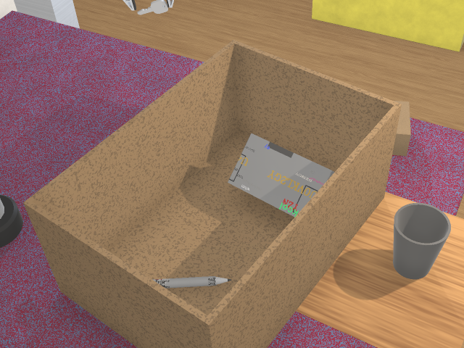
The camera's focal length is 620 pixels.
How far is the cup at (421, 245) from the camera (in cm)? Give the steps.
Real span ≈ 9.5 cm
Endpoints: (421, 278), (422, 203)
Span in the image = √((422 - 421)² + (278 - 203)²) = 75 px
Depth = focal length · real span / span in the image = 620 · 9.5 / 75 = 78.5 cm
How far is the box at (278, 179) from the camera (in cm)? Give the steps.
Real span ≈ 7.4 cm
Endpoints: (268, 203), (292, 152)
Span in the image = √((292 - 268)² + (203 - 152)²) = 56 px
Depth = focal length · real span / span in the image = 620 · 7.4 / 56 = 81.9 cm
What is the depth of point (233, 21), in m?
2.863
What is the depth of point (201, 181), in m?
0.923
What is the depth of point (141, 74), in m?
1.126
